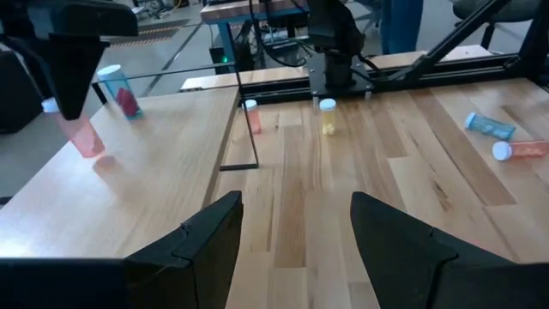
**Robot: what's my move to the blue-capped bottle at (119, 90) in my own frame, on all axes?
1. 7.7 inches right, 0.7 inches up, 9.3 inches forward
2. 7.7 inches left, 0.7 inches up, 9.3 inches forward**
2

**The small yellow bottle at (327, 118): left or right of the hand?
1. right
2. left**
1

**How far ahead, along the approach direction, is the small yellow bottle at (327, 118) from the gripper fingers?
1. 31.1 inches
2. 14.7 inches**
2

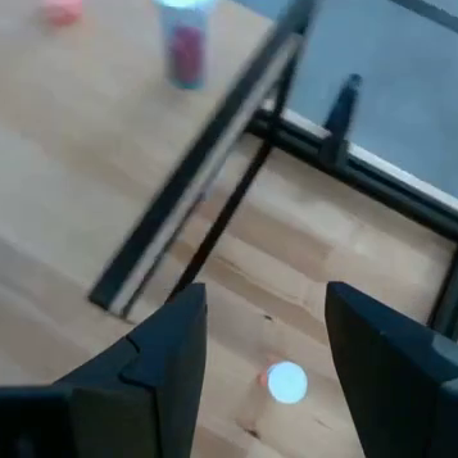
**Robot: what's my move to the white-capped bottle at (286, 382) in my own frame, on all axes?
1. 0.9 inches left, 5.4 inches down, 5.0 inches forward
2. 0.9 inches right, 5.4 inches up, 5.0 inches forward
3. 0.9 inches left, 5.4 inches up, 5.0 inches forward
4. 0.9 inches right, 5.4 inches down, 5.0 inches forward**
4

